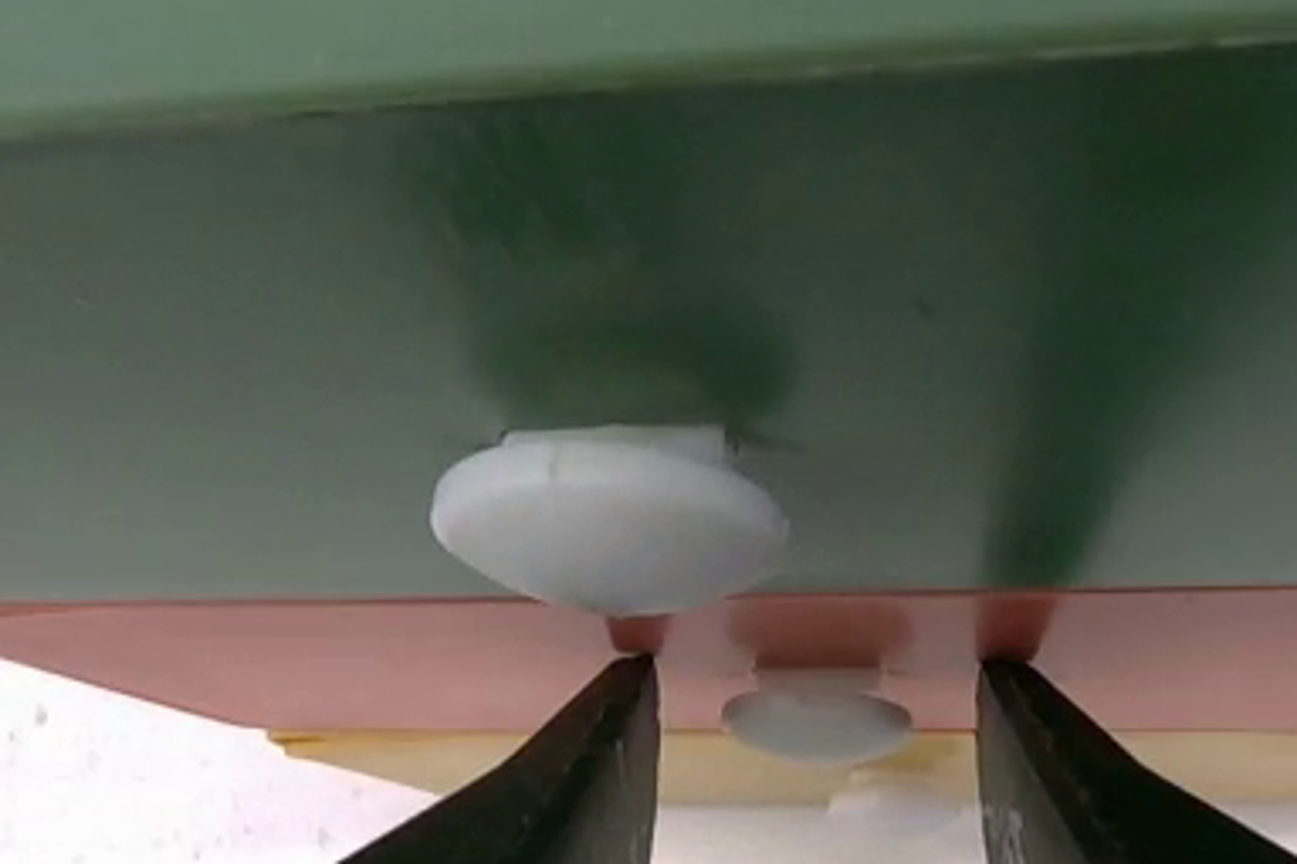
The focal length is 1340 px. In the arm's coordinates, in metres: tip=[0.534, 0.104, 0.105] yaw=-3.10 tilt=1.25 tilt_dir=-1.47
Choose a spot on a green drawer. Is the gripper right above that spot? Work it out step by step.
Green drawer: at (814, 316)
Spot straight below the gripper: (811, 703)
Gap right in the picture ≈ 0.015 m
Gap up in the picture ≈ 0.001 m
Picture right, in the arm's axes = (cos(yaw), sin(yaw)) = (cos(-3.10), sin(-3.10)) = (-0.999, -0.042)
Picture up, in the arm's axes = (-sin(yaw), cos(yaw)) = (0.042, -0.999)
Move = gap right × picture right + gap up × picture up = 0.015 × (-0.999, -0.042) + 0.001 × (0.042, -0.999) = (-0.015, -0.002) m
New position = tip + move = (0.534, 0.104) + (-0.015, -0.002) = (0.519, 0.102) m
Distance to move = √((-0.015)² + (-0.002)²) = 0.015 m
Lined up (within 0.02 m)? 0.015 < 0.02, so yes
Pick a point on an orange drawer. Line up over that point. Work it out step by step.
Orange drawer: at (238, 655)
Spot straight below the gripper: (811, 703)
Gap right in the picture ≈ -0.060 m
Gap up in the picture ≈ 0.004 m
Picture right, in the arm's axes = (cos(yaw), sin(yaw)) = (cos(-3.10), sin(-3.10)) = (-0.999, -0.042)
Picture up, in the arm's axes = (-sin(yaw), cos(yaw)) = (0.042, -0.999)
Move = gap right × picture right + gap up × picture up = -0.060 × (-0.999, -0.042) + 0.004 × (0.042, -0.999) = (0.060, -0.001) m
New position = tip + move = (0.534, 0.104) + (0.060, -0.001) = (0.594, 0.103) m
Distance to move = √(0.060² + (-0.001)²) = 0.060 m
Already lined up (within 0.02 m)? 0.060 ≥ 0.02, so no
